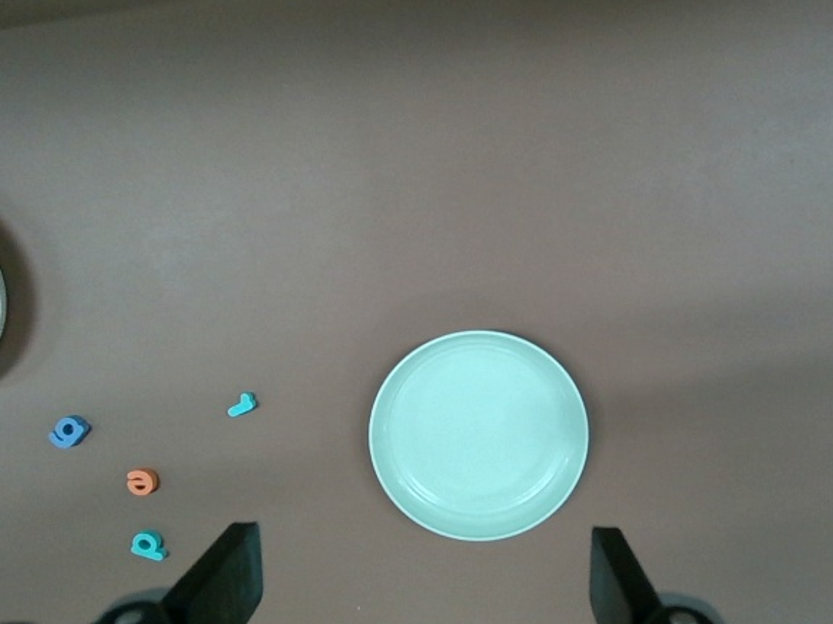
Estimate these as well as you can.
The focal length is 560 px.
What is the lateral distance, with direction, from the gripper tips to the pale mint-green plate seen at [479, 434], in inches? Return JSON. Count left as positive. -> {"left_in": -1}
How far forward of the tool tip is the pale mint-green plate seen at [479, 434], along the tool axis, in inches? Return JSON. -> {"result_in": 14}
